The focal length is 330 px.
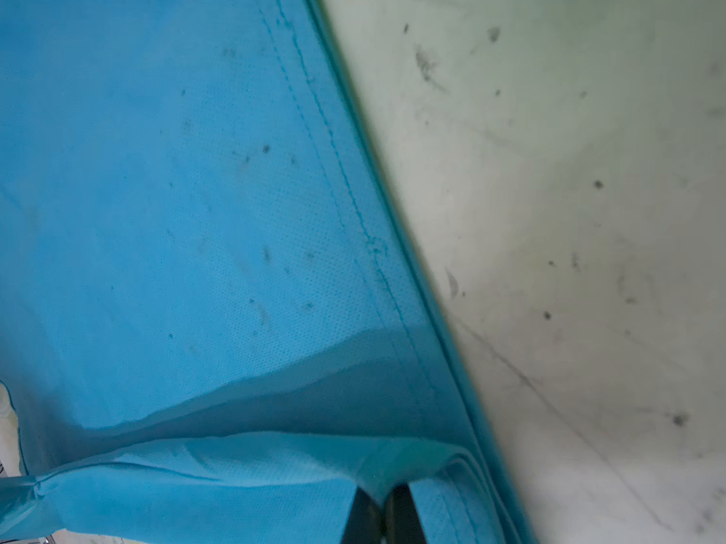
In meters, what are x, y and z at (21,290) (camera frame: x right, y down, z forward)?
(-0.260, 0.014, 0.266)

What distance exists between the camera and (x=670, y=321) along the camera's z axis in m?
0.07

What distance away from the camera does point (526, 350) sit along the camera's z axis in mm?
84

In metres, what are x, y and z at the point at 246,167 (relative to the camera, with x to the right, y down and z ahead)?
(-0.040, -0.034, 0.119)

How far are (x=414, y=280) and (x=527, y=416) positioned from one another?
48mm

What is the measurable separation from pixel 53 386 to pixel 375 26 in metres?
0.36

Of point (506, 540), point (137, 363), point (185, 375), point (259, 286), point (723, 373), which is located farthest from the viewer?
point (137, 363)

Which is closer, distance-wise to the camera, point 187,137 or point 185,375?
point 187,137

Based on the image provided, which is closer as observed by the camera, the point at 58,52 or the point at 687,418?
the point at 687,418

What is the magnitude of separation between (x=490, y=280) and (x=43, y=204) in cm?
26.5

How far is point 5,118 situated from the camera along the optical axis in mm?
218

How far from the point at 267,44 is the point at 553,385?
0.409 ft

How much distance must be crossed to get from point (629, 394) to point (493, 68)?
0.08 meters

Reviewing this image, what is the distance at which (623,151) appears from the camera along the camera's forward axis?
6.7 centimetres

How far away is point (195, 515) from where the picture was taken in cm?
17.4

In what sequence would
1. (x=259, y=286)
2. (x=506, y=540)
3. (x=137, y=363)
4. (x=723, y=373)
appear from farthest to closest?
(x=137, y=363) → (x=259, y=286) → (x=506, y=540) → (x=723, y=373)

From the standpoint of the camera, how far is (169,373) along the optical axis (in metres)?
0.17

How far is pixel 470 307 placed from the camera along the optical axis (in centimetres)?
9.0

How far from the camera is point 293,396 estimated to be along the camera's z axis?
0.13m

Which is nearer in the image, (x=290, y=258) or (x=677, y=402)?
(x=677, y=402)

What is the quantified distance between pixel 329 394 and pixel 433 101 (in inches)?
3.70

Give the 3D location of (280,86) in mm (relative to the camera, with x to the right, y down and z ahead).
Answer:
(-25, -53, 106)

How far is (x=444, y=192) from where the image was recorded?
0.291ft
